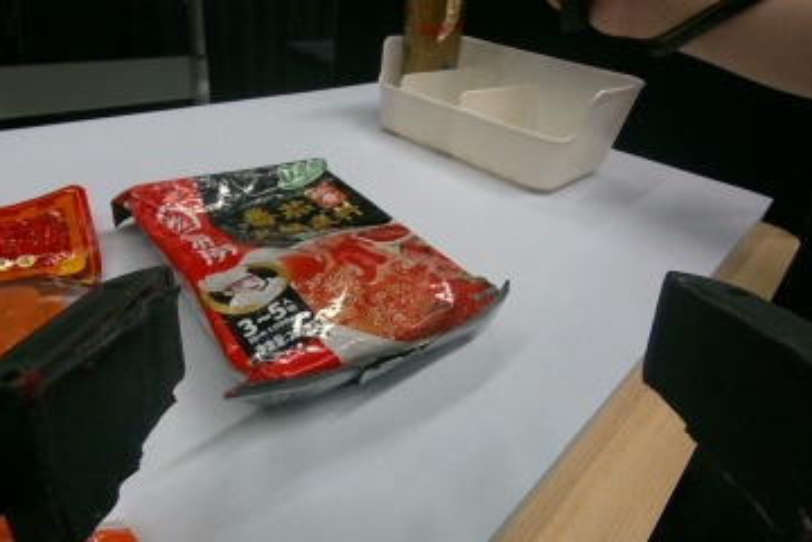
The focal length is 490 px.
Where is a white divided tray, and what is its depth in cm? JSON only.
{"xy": [524, 111], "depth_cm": 53.6}
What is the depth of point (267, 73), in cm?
256.3
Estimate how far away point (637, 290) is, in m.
0.324
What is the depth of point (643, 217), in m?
0.423
